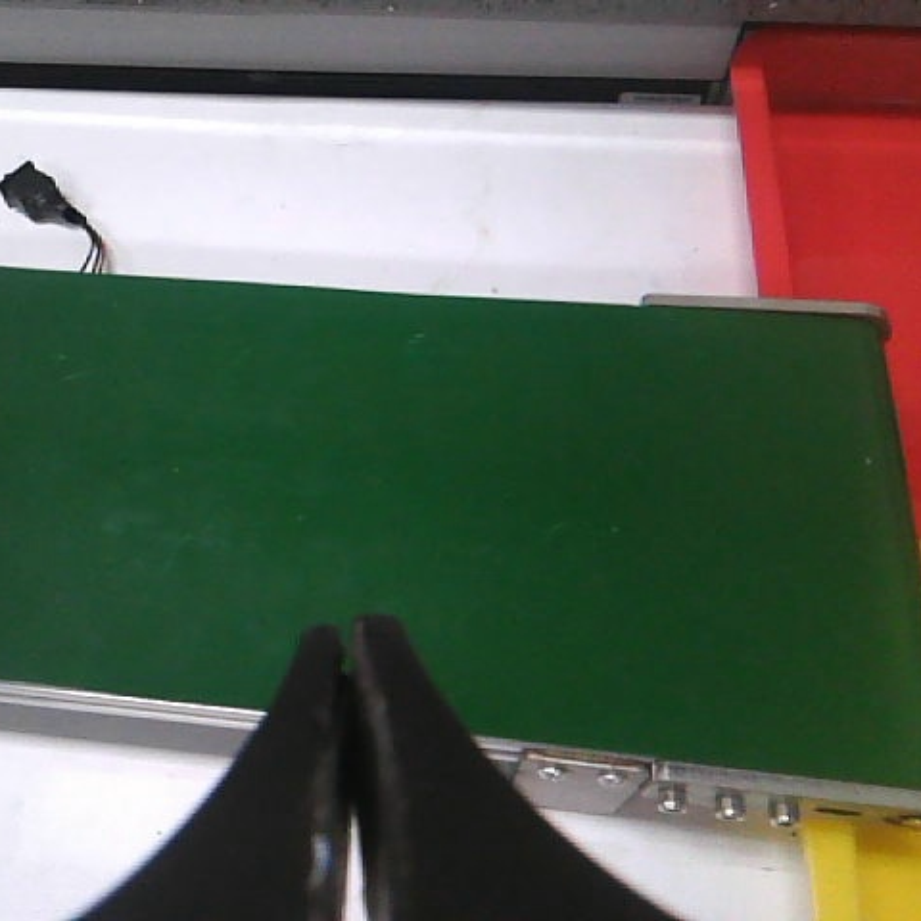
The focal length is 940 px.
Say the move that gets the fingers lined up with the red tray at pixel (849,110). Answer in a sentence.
For a straight-on approach to the red tray at pixel (849,110), shift the end effector 227 millimeters to the right and 58 millimeters up.

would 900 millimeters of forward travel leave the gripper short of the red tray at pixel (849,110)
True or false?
False.

